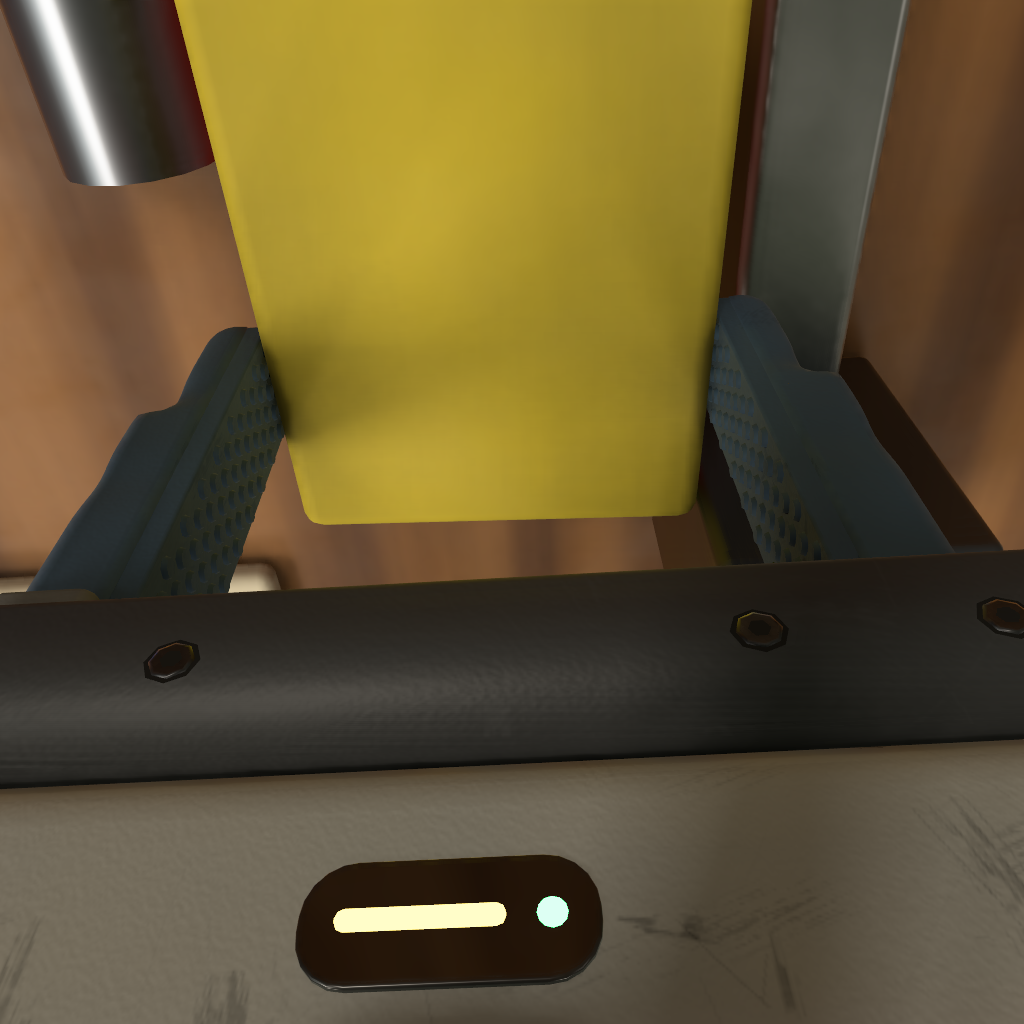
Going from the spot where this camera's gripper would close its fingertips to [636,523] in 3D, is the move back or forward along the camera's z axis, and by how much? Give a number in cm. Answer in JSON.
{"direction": "forward", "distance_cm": 8.1}

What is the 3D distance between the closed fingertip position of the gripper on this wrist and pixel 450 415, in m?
0.01

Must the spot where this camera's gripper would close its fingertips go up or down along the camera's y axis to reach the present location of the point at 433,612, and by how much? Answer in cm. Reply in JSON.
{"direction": "down", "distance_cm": 3.8}

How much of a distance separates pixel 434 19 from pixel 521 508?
86 millimetres

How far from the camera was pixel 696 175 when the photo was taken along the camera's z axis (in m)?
0.13

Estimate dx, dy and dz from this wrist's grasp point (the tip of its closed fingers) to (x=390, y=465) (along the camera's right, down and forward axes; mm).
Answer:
(-19, 20, 2)

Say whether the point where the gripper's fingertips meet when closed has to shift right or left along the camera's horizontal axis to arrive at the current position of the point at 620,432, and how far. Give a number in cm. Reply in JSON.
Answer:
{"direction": "right", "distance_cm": 2.4}

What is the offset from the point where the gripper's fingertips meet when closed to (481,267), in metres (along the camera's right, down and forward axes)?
(-0.001, -0.011, -0.023)

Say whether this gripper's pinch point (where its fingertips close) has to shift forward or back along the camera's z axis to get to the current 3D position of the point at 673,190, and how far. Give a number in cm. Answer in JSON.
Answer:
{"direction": "back", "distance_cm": 3.1}

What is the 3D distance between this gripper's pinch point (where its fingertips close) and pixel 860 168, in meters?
0.08

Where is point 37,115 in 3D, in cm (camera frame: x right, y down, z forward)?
(-9.7, -8.1, 17.3)

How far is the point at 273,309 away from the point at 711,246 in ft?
0.24

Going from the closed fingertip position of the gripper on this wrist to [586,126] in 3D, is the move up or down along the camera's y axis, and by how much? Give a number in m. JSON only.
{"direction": "up", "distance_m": 0.027}

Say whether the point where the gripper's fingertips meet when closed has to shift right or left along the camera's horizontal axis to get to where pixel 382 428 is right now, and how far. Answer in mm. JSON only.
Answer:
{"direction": "left", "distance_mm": 20}

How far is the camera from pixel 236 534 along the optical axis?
0.13 meters

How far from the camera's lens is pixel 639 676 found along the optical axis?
0.07 meters

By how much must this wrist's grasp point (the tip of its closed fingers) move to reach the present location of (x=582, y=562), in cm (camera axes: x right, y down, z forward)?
(2.5, 4.4, 9.0)

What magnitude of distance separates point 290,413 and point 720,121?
0.09 meters

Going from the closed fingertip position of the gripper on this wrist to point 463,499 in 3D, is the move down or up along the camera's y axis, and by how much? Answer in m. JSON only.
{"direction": "down", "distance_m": 0.026}

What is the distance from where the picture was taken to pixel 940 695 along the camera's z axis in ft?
0.21
